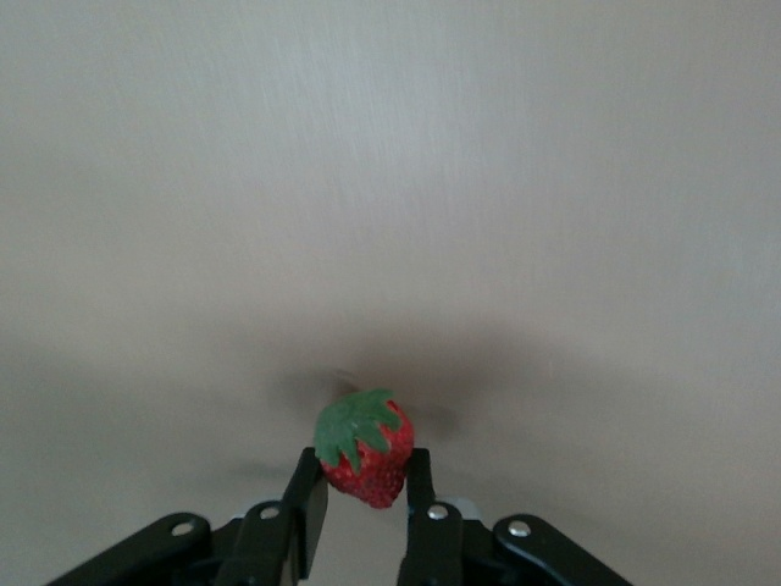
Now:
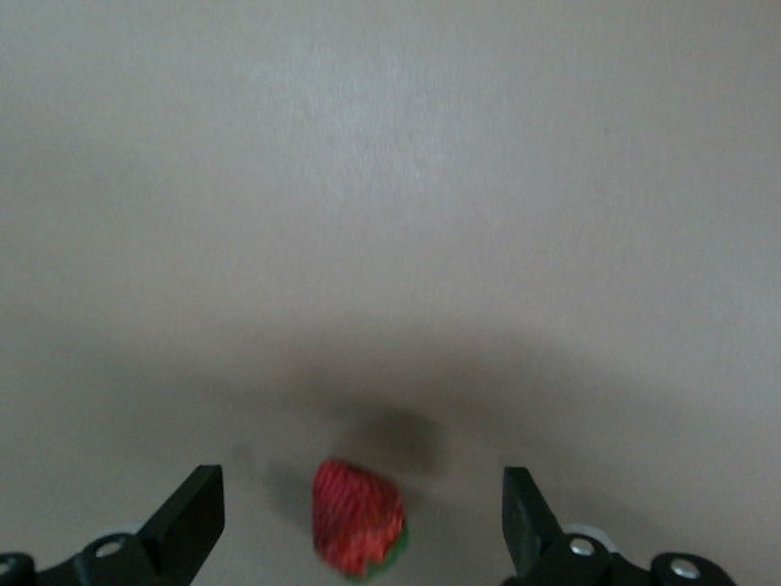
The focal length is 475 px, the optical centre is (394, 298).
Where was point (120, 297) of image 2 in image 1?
[199, 153]
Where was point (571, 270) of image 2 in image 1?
[692, 99]
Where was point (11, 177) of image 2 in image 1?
[68, 20]
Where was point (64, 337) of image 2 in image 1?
[137, 203]
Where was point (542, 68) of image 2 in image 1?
out of view
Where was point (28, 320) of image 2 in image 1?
[96, 186]
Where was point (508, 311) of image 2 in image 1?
[625, 148]
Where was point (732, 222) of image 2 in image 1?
out of view
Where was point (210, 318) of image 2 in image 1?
[302, 171]
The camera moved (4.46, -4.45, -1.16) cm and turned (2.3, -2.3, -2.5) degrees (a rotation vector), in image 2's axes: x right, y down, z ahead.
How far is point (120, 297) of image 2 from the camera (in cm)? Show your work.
Match in image 1: (199, 153)
Lens distortion: small
Corrected for the turn = (199, 153) rotated by (-2.3, 2.3, 2.5) degrees = (229, 168)
Parallax in y = 168 − 297 = -129 px
Pixels from centre = 168 − 298 = -130 px
Depth = (focal length × move down − pixels from centre × move ahead) / parallax = (475 × (-4.45) − (-130) × (-1.16)) / (-129) = (-2113.75 − 150.8) / (-129) = -2264.55 / (-129) = 17.6 cm
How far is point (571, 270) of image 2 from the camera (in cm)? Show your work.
Match in image 1: (692, 99)
Lens distortion: small
Corrected for the turn = (692, 99) rotated by (-2.3, 2.3, 2.5) degrees = (723, 130)
Parallax in x = 723 − 571 = 152 px
Pixels from centre = 723 − 394 = 329 px
Depth = (focal length × move right − pixels from centre × move ahead) / parallax = (475 × 4.46 − 329 × (-1.16)) / 152 = (2118.5 − (-381.64)) / 152 = 2500.14 / 152 = 16.4 cm
